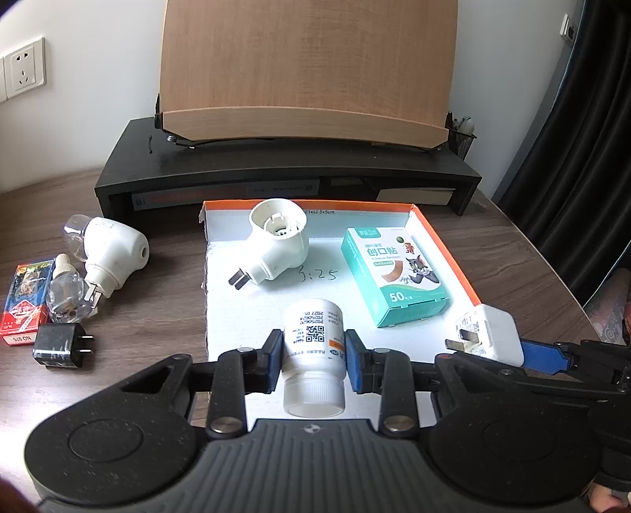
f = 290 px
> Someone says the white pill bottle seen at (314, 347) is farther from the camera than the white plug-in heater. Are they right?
No.
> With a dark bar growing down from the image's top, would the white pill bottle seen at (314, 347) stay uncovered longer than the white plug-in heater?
Yes.
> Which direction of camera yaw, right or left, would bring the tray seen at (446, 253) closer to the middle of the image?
Right.
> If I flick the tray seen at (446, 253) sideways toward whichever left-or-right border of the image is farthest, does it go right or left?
Left.
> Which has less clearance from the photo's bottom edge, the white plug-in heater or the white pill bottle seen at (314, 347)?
The white pill bottle.
